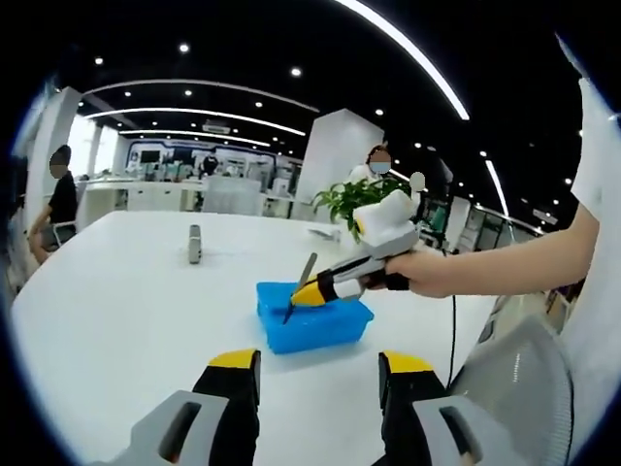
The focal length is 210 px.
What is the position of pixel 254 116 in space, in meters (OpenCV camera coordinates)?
(-1.555, -3.175, 3.817)

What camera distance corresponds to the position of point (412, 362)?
0.292ft

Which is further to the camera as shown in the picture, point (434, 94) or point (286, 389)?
point (434, 94)

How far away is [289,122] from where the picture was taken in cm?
412.1

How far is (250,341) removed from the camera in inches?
10.45

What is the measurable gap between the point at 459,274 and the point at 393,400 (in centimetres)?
20.5

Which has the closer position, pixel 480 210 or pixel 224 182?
pixel 224 182

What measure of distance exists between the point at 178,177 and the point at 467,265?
17.880 feet

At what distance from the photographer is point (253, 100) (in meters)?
3.093

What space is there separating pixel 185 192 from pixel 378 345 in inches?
109.26

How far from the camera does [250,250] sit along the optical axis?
0.605 meters

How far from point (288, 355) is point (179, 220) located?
2.588ft

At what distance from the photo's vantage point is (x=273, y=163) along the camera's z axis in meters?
4.645

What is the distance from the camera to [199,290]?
33.9 centimetres

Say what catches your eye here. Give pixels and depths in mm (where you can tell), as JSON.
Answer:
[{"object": "shallow blue plastic container", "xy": [320, 332], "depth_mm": 270}, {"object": "slim metal tweezers", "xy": [300, 281]}]

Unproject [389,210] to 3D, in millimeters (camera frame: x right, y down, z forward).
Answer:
(81, -50, 230)

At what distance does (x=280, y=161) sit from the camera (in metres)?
4.682

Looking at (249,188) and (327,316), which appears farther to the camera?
(249,188)
